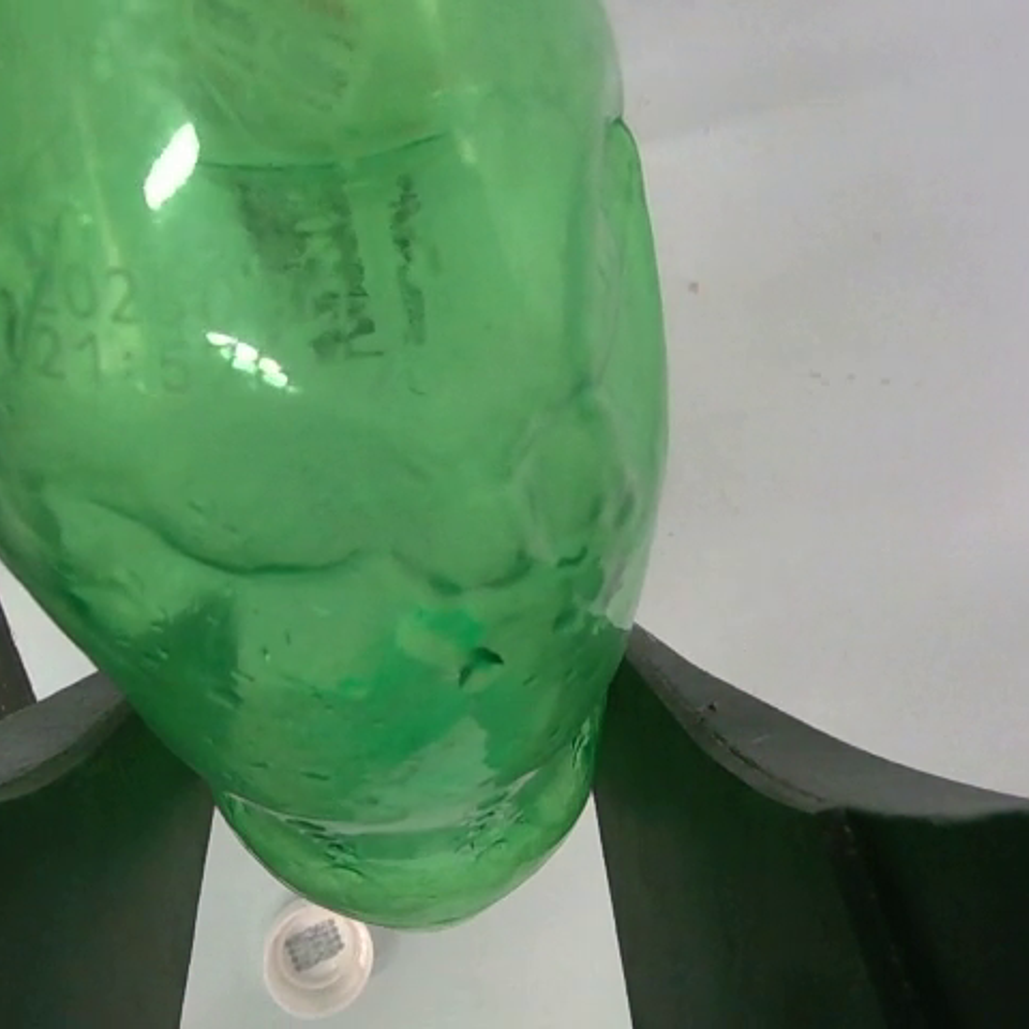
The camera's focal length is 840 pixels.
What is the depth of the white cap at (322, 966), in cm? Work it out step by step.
Real size ≈ 3.0 cm
Edge pixels: (267, 945), (365, 983)
Size in pixels = √((365 − 267)² + (983 − 945)²) = 105 px
Depth = focal length × real size / size in pixels = 840 × 3.0 / 105 = 24.0 cm
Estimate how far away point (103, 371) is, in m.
0.06
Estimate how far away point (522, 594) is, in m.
0.08
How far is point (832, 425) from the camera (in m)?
0.30
